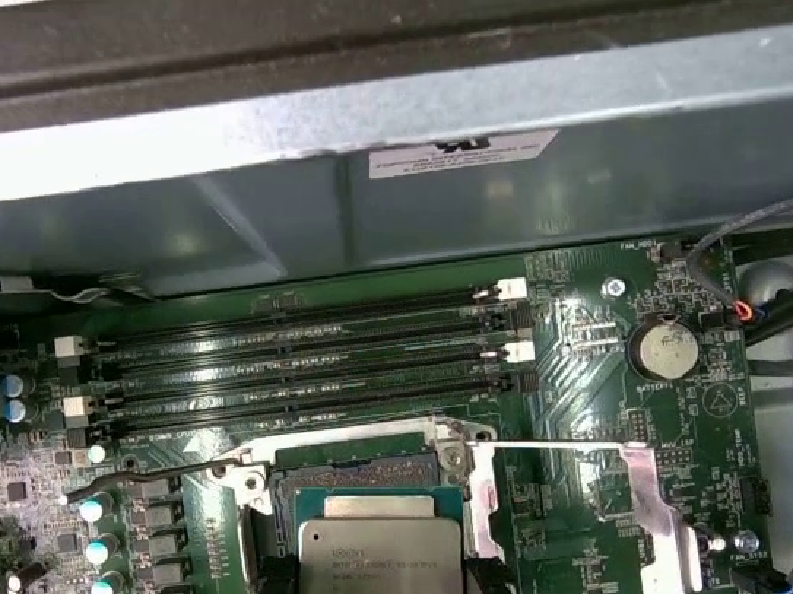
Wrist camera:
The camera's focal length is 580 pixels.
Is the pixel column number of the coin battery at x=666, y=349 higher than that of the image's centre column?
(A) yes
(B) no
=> (A) yes
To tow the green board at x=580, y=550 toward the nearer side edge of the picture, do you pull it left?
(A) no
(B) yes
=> (A) no
